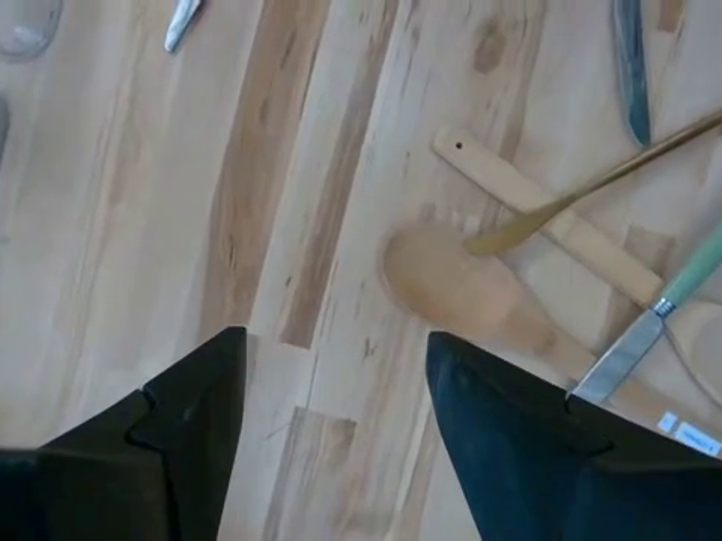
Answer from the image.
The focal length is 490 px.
Prompt: Suppose the image is mirrored top-to-bottom; is the small metal knife near column 634, row 110 then positioned lower in it than the pale wooden utensil near column 716, row 332?
Options: no | yes
Response: yes

Prompt: Sweeping upward from the bottom border of the picture, would the small metal knife near column 634, row 110 be reached after the green-handled knife near column 637, row 340?
Options: no | yes
Response: yes

